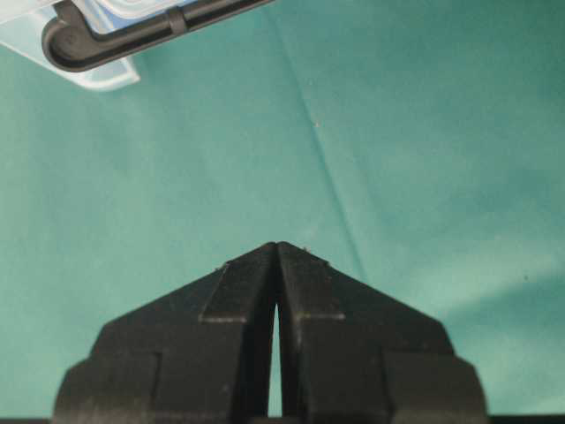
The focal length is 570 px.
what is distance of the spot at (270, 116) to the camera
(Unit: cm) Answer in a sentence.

The depth of the spot at (270, 116) is 31.0 cm.

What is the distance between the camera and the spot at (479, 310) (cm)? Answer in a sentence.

The camera sees the spot at (479, 310) at a depth of 33.3 cm.

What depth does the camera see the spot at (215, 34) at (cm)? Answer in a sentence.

The picture puts the spot at (215, 34) at a depth of 30.2 cm.

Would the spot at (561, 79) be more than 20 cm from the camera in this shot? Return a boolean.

True

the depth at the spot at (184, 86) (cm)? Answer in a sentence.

The spot at (184, 86) lies at roughly 30.4 cm from the camera.

